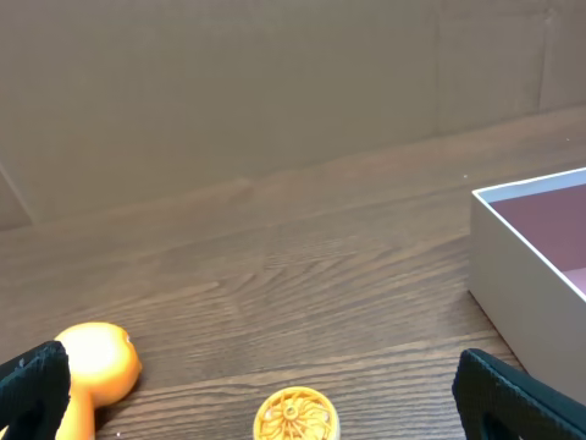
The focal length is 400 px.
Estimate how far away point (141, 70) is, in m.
0.531
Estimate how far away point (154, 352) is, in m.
0.341
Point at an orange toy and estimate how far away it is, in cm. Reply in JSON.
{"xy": [94, 359], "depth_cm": 27.8}
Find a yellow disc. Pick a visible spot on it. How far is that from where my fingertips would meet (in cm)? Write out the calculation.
Where the fingertips would meet: at (262, 361), depth ≈ 9.5 cm
Yellow disc: at (297, 417), depth ≈ 23.5 cm
Forward = object depth − fingertip depth = 23.5 − 9.5 = 14.0 cm
Right of the fingertips ≈ 2.0 cm
Down from the fingertips ≈ 8.3 cm
Total distance = √(forward² + right² + down²) = √(14.0² + 2.0² + 8.3²) = 16.4 cm
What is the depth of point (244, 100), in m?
0.556
